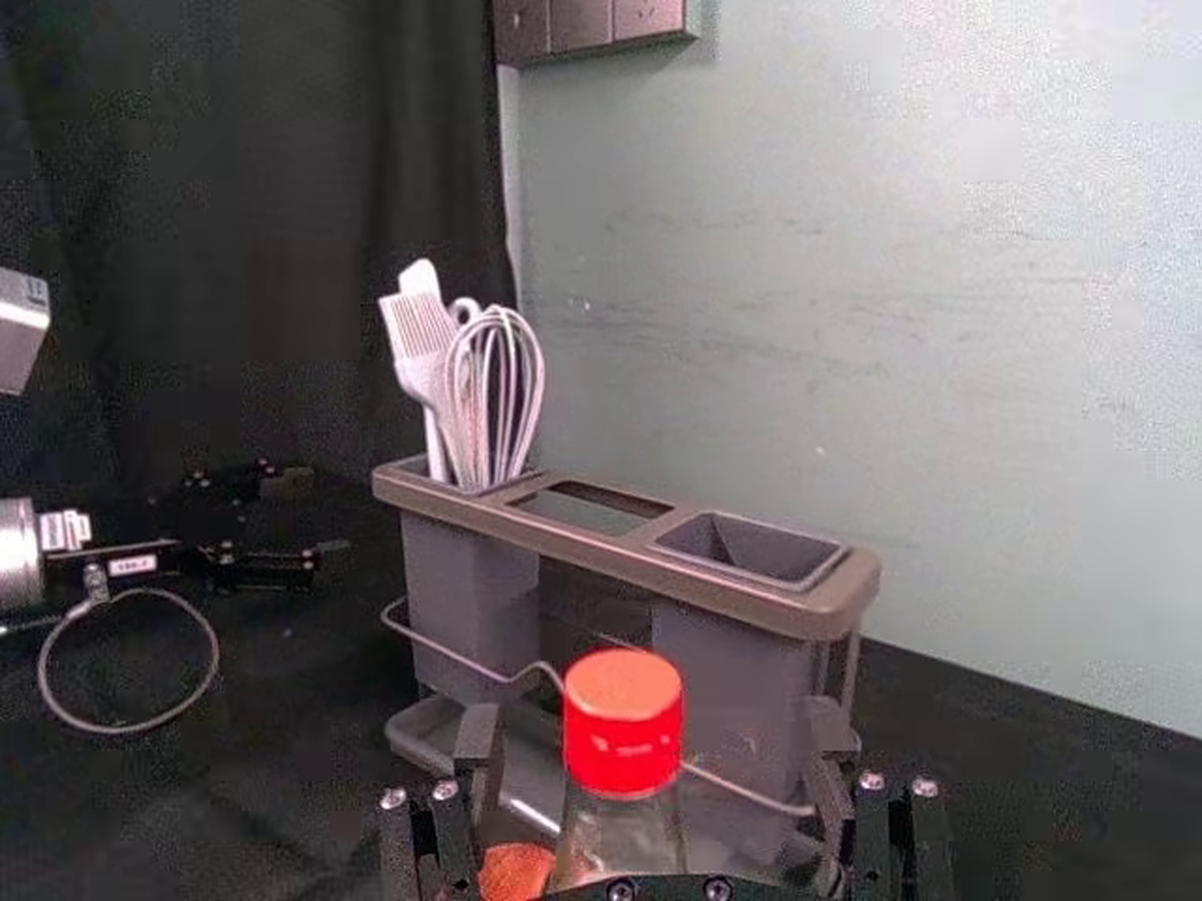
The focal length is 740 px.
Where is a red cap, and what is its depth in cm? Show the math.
Pixel: (624, 695)
Edge pixels: (623, 650), (623, 794)
Apparent span = 794 − 650 = 144 px
Physical span ≈ 3.4 cm
Distance from the camera = focal length × physical span ÷ apparent span = 740 × 3.4 ÷ 144 = 17.5 cm
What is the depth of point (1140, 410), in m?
0.63
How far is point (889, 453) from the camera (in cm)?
76.5
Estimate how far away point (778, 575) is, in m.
0.29
